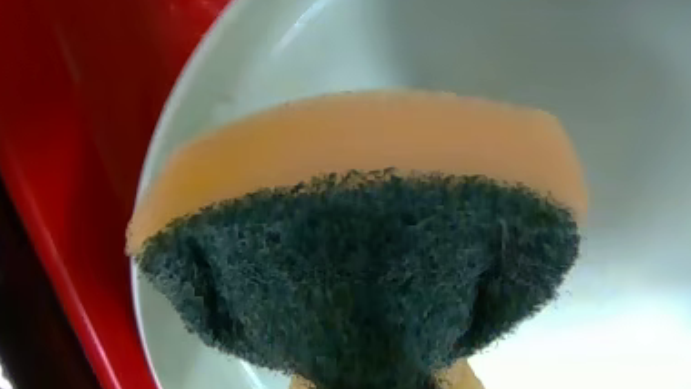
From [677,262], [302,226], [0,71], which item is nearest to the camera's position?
[302,226]

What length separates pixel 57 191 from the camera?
5.00 inches

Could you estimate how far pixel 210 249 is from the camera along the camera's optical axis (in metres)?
0.072

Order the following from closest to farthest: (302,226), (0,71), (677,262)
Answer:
1. (302,226)
2. (0,71)
3. (677,262)

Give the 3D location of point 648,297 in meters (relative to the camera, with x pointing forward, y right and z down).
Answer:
(0.151, 0.080, 0.027)

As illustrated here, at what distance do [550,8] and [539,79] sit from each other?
15mm

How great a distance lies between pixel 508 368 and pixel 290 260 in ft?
0.361

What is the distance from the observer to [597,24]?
123 mm

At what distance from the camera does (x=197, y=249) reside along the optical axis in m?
0.073

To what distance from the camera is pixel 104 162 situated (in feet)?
0.442

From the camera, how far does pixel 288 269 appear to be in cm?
7.1

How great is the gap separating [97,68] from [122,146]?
0.018m

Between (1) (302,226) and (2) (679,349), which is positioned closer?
(1) (302,226)

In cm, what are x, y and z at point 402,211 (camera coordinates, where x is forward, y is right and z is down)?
(6.6, 0.7, 0.2)

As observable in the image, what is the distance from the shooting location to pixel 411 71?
5.00 inches

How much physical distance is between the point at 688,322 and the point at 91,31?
16.3cm

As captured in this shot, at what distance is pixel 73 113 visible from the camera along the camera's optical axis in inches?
5.08

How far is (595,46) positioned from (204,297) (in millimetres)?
98

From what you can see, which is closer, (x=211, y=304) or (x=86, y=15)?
(x=211, y=304)

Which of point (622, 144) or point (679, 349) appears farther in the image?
point (679, 349)

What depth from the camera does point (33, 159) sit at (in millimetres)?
123

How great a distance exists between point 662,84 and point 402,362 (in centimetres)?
9.6

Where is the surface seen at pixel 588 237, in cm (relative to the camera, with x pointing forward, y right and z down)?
(14.3, 6.0, 1.1)
